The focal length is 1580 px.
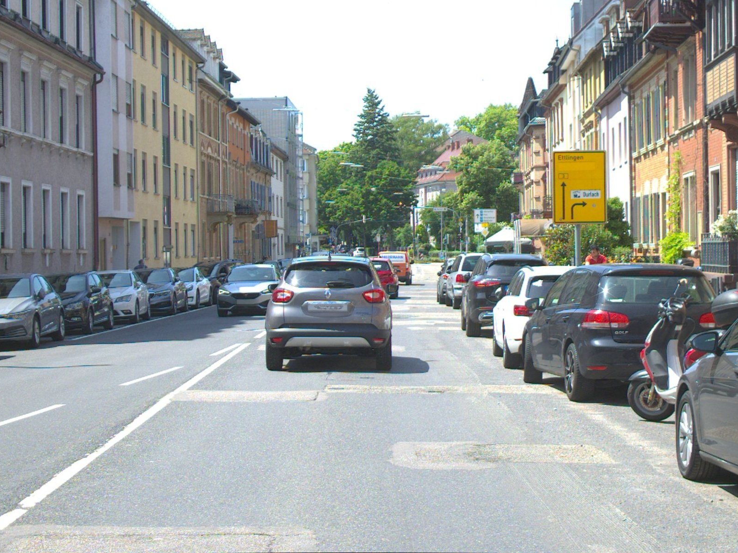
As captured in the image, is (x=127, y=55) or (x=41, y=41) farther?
(x=127, y=55)

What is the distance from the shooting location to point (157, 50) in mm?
66123

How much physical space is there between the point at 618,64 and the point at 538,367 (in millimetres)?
48815

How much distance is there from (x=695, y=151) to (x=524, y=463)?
1317 inches

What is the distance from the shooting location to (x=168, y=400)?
60.3 ft

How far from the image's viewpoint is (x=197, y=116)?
251 ft

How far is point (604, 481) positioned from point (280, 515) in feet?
9.43

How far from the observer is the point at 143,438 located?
14.3 meters

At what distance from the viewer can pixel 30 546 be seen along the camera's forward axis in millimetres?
8684

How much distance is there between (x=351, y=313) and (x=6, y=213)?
2333 centimetres

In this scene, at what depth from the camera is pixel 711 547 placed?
351 inches

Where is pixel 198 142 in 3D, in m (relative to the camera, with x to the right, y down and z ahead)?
(-8.40, -6.57, 77.54)

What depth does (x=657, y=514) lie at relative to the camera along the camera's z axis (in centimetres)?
1008

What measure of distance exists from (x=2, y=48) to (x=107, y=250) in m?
13.9

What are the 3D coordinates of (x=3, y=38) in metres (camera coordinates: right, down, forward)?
(-9.74, -6.30, 42.00)

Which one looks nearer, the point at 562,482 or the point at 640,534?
the point at 640,534

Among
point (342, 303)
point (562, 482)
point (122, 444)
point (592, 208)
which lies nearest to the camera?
point (562, 482)

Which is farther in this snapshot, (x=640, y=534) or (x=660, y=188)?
(x=660, y=188)

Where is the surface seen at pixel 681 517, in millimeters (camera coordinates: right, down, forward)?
(1958, 1500, 9916)

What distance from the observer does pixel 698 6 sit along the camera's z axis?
39722 mm

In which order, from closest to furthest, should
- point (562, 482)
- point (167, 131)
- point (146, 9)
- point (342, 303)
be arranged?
point (562, 482)
point (342, 303)
point (146, 9)
point (167, 131)

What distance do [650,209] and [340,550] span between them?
48614 millimetres

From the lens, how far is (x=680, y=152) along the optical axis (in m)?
47.9
